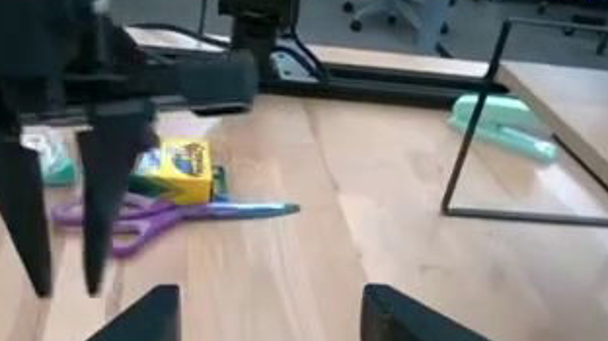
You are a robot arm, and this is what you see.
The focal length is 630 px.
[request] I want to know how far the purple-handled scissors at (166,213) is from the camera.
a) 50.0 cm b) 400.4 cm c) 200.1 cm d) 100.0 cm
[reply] a
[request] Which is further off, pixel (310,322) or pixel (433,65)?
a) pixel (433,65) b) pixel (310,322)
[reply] a
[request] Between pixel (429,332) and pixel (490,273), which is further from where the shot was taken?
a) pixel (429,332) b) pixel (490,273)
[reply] b
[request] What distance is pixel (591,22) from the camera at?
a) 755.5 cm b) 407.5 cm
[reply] b
